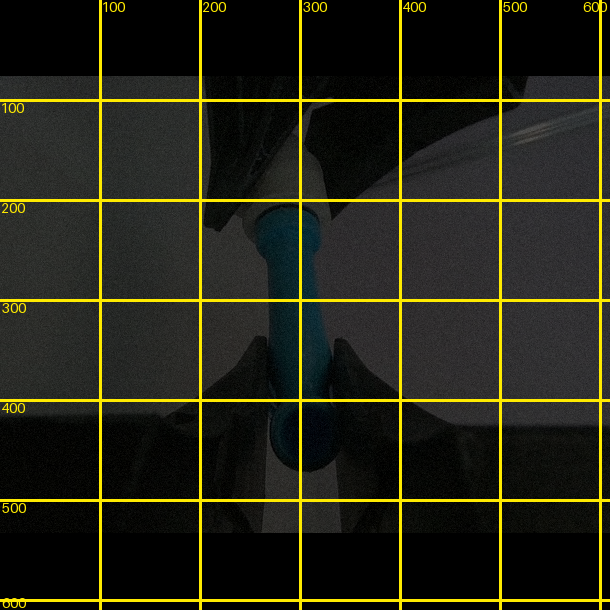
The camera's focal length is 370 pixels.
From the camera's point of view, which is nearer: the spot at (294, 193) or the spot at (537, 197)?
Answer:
The spot at (294, 193).
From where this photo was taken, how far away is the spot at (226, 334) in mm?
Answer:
Around 546 mm.
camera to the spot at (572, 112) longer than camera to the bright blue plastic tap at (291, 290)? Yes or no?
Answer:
Yes.
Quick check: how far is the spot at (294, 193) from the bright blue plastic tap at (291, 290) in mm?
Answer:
Around 41 mm.
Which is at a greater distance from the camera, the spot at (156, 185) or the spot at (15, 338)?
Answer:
The spot at (156, 185).
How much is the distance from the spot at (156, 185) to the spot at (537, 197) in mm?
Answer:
Around 752 mm.
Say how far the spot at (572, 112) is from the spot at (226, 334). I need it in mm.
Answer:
Around 845 mm.
